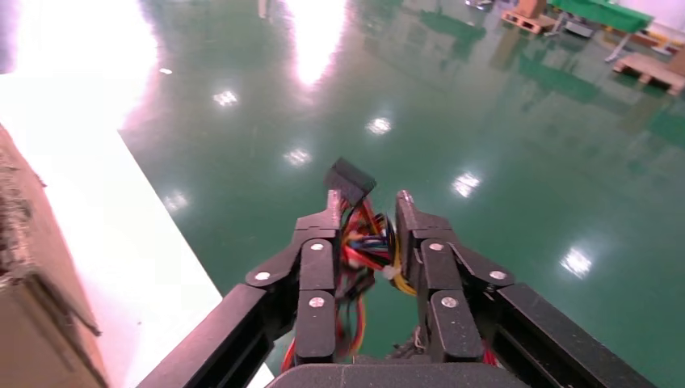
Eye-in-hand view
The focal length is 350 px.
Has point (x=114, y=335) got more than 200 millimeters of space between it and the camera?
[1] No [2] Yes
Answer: 2
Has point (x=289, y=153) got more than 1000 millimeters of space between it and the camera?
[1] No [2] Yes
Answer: 2
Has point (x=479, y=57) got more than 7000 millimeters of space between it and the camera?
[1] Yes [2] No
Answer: 2
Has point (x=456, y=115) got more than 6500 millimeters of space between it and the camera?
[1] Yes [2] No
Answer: 2
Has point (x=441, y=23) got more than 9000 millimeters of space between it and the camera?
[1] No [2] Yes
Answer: 1
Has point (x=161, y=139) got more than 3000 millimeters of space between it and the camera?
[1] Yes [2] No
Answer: 2
